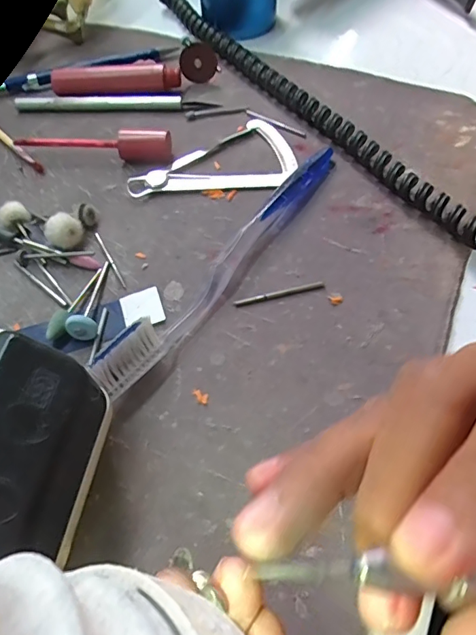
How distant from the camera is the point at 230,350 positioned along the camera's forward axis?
8.76 inches

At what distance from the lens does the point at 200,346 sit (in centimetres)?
22.3

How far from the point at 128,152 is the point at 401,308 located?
0.176m

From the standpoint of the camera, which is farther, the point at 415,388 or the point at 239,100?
the point at 239,100

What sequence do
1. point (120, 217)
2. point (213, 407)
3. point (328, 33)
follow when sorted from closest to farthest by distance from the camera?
point (213, 407) → point (120, 217) → point (328, 33)

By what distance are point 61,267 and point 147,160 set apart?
8.6 cm

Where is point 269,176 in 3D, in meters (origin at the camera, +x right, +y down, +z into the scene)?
(0.018, -0.081, 0.281)

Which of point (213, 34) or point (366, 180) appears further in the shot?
point (213, 34)

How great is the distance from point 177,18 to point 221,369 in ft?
1.029

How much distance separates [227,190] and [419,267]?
111 millimetres

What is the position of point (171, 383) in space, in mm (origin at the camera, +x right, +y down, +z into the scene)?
(-29, 29, 214)

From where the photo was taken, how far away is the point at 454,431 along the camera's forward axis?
0.103m

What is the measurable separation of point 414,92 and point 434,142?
0.052m

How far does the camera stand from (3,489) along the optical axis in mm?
136

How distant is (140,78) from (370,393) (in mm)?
252

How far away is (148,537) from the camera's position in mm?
181

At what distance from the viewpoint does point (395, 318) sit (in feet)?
0.749

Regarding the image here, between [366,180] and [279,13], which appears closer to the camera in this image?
[366,180]

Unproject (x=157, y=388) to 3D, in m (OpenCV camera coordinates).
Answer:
(-0.035, 0.031, 0.213)

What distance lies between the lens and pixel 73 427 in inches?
6.24

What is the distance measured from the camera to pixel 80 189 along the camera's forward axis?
280mm

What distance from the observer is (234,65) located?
0.341 meters

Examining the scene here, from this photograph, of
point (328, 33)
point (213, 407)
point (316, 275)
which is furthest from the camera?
point (328, 33)
